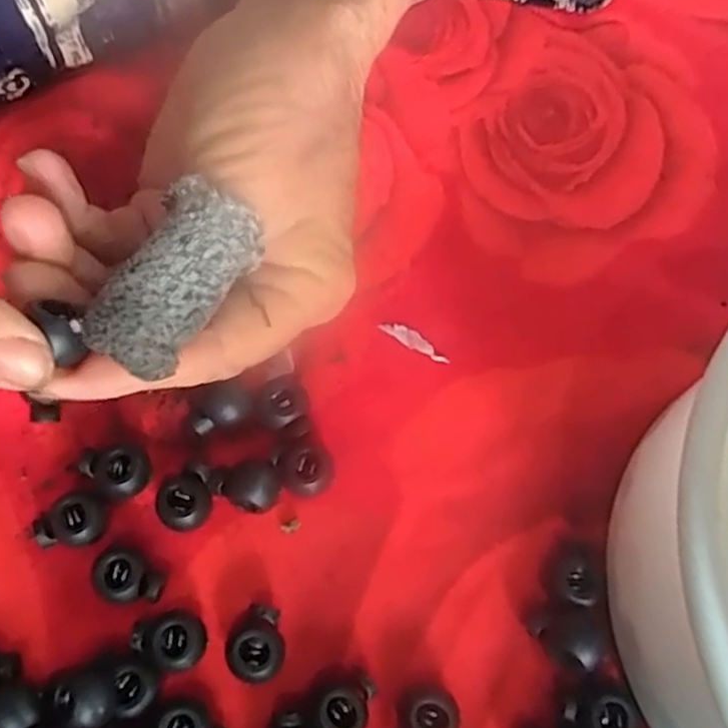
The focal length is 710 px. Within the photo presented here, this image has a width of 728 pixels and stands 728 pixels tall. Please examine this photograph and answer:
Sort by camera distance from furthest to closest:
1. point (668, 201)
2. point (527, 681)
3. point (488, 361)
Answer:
point (668, 201), point (488, 361), point (527, 681)

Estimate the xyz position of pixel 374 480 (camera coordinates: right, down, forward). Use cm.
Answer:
(0.3, 3.4, 20.8)

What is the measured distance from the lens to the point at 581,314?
0.776ft

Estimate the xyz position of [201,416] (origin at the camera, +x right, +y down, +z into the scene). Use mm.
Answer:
(-48, 15, 203)

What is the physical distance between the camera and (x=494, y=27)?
27.0 cm

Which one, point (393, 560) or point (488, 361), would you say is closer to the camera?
point (393, 560)

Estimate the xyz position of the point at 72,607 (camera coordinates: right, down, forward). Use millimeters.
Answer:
(-81, 67, 187)

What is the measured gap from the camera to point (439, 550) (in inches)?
8.04

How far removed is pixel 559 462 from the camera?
0.708 ft

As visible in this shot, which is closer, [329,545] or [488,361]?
[329,545]

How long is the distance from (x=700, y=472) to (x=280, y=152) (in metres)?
0.117

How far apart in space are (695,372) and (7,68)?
0.749 ft

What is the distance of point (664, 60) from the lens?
273mm

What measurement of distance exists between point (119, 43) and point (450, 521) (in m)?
0.187

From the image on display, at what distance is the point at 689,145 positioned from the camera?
0.856 ft

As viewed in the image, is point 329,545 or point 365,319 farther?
point 365,319

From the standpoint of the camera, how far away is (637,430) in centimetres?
21.8

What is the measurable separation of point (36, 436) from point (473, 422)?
0.432 ft

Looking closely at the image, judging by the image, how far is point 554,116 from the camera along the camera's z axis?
0.263 m

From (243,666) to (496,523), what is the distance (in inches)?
3.24

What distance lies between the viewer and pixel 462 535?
207 millimetres

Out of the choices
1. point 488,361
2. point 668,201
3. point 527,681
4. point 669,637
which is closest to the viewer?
point 669,637

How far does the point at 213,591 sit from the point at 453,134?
0.173 metres
